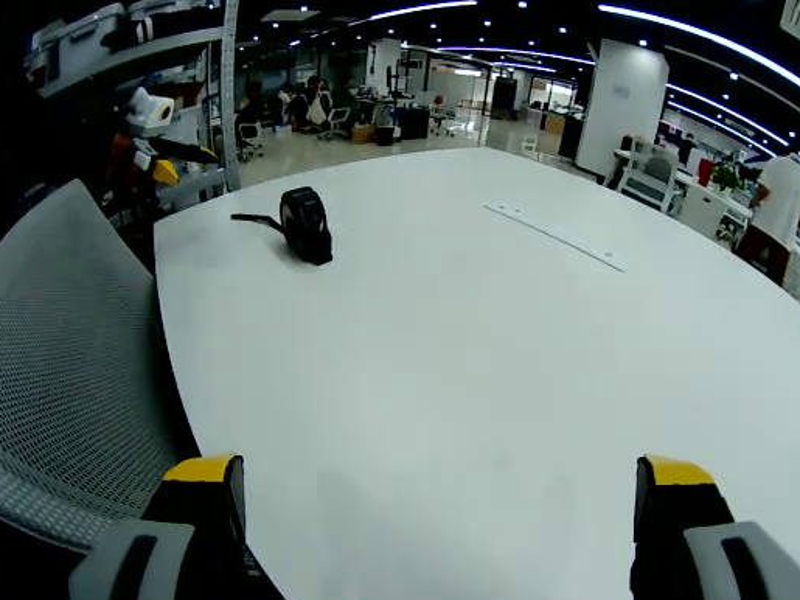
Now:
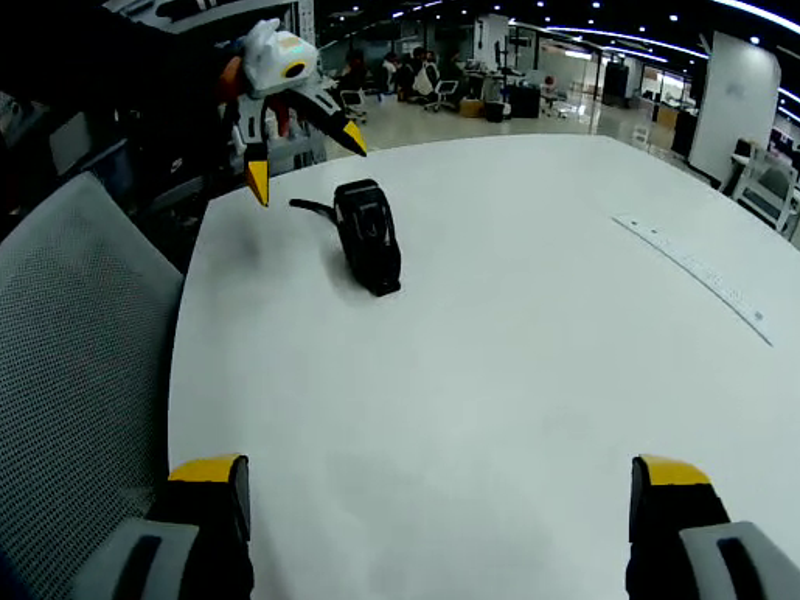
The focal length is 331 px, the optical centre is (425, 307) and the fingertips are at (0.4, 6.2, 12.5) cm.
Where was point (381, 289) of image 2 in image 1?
[321, 260]
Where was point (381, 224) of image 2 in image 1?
[319, 214]
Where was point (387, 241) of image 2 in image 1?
[321, 227]
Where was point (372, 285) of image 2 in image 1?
[314, 258]
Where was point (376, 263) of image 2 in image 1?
[316, 242]
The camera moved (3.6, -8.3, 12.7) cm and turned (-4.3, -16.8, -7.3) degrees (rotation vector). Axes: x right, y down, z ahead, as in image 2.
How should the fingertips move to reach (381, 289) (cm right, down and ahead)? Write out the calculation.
Same point in image 1: (321, 260)
Lens distortion: small
Corrected for the turn = (321, 260) rotated by (4.3, 16.8, 7.3) degrees = (428, 230)
Parallax in y = 230 - 289 = -59 px
Pixels from centre = 230 - 307 = -77 px
Depth = (focal length · move down - pixels from centre · move ahead) / parallax = (331 · (-8.3) - (-77) · 12.7) / (-59) = (-2747.3 - (-977.9)) / (-59) = -1769.4 / (-59) = 30.0 cm
Right of the camera = (x - centre x) · depth / focal length = (381 - 425) · 30.0 / 331 = -4.0 cm
Down from the camera = (y - centre y) · depth / focal length = (289 - 307) · 30.0 / 331 = -1.6 cm
Offset = (right, down, depth) - fingertips = (-4.0, -1.6, 30.0) - (0.4, 6.2, 12.5) = (-4.4, -7.8, 17.5) cm
Between the fingers? no
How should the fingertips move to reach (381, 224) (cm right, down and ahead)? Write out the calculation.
Same point in image 1: (319, 214)
Lens distortion: too large to triangulate
Depth by eye ≈ 28.1 cm
Right of the camera ≈ -3.9 cm
Down from the camera ≈ -7.3 cm
Offset = (right, down, depth) - fingertips = (-3.9, -7.3, 28.1) - (0.4, 6.2, 12.5) = (-4.3, -13.5, 15.6) cm
Between the fingers? no
